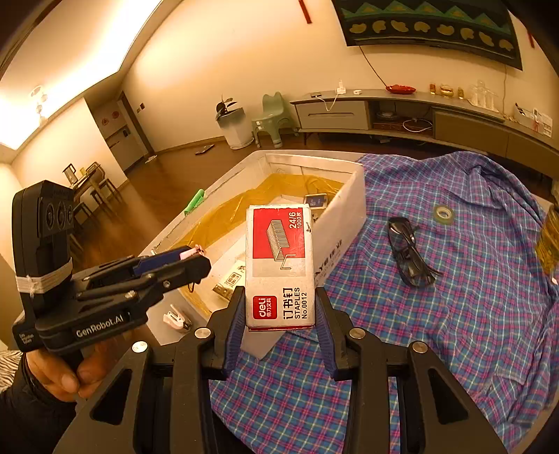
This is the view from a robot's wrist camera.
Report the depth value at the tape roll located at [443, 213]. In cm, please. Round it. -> 33 cm
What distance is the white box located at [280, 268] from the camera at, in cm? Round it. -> 11 cm
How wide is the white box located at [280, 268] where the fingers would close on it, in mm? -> 36 mm
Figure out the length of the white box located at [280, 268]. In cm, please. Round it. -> 7 cm
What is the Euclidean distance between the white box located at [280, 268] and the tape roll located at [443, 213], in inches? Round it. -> 15 in
